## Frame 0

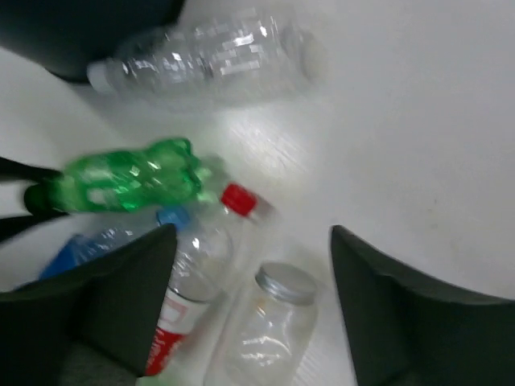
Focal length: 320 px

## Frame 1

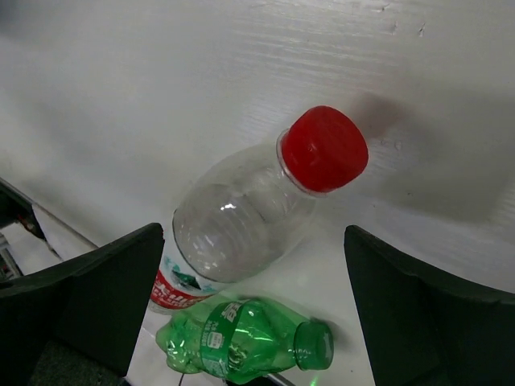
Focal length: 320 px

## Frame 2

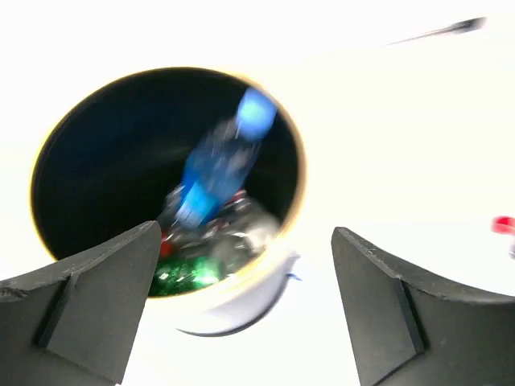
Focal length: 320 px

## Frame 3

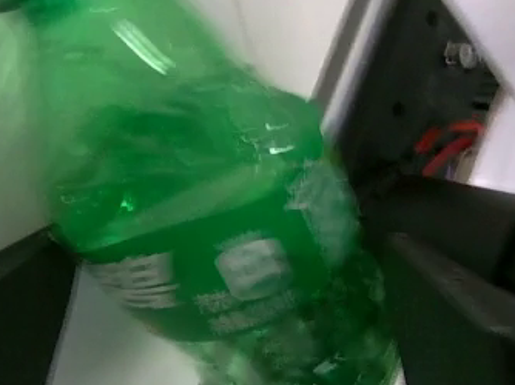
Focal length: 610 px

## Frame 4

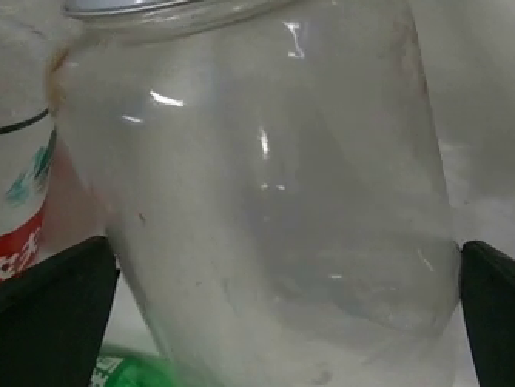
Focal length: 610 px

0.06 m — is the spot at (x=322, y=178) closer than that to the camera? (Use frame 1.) Nope
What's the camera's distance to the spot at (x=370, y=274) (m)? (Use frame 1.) Depth: 0.111 m.
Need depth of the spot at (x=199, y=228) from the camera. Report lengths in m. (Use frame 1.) I'd estimate 0.172 m.
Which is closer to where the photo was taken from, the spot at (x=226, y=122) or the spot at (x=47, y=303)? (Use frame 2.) The spot at (x=47, y=303) is nearer.
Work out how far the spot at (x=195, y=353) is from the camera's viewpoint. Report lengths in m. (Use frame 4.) I'd say 0.137 m.
